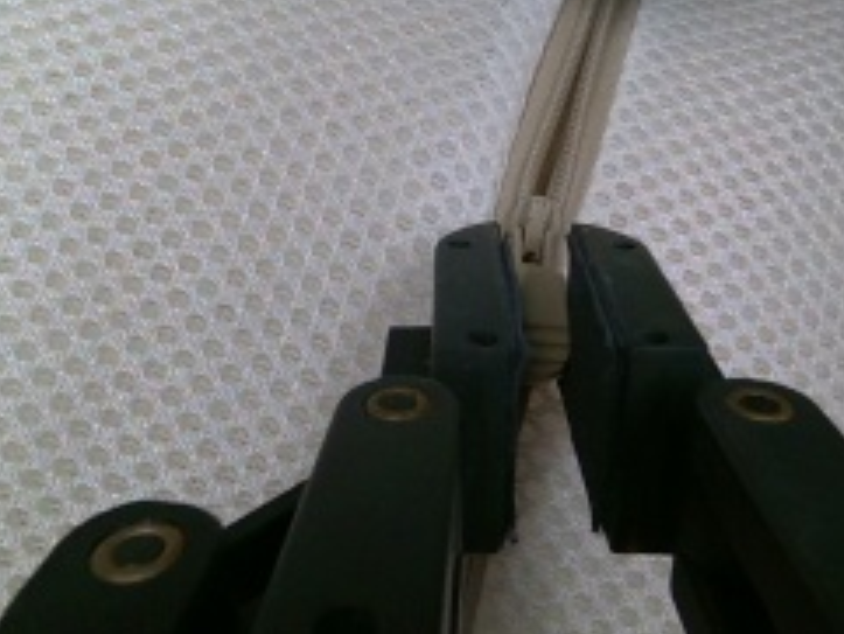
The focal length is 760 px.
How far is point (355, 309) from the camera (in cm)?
11.6
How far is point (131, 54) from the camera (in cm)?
12.0
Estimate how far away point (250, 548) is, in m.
0.066
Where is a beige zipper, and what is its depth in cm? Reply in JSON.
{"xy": [572, 89], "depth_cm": 12.9}
